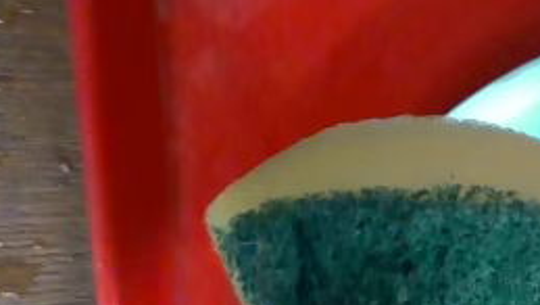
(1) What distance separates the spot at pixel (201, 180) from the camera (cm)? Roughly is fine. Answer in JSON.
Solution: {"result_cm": 17}
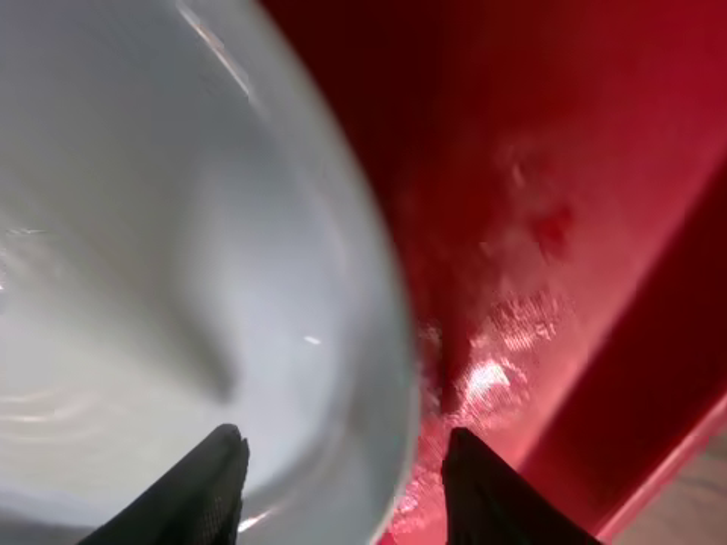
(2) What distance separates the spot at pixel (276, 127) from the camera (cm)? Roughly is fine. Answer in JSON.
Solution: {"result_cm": 8}
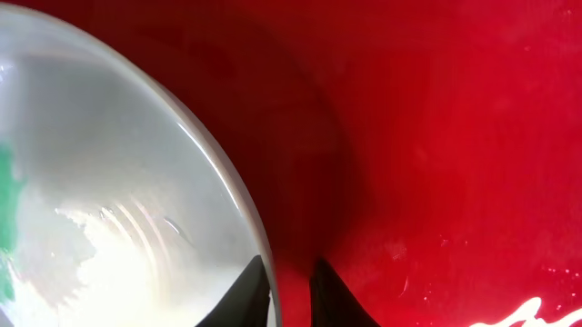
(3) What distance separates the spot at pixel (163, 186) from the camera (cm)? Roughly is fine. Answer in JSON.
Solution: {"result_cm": 11}
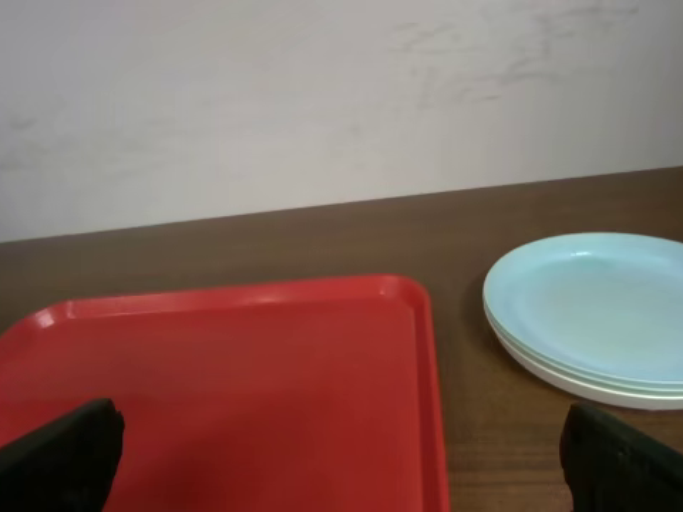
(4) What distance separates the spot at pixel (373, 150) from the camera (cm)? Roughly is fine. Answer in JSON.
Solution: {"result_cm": 59}
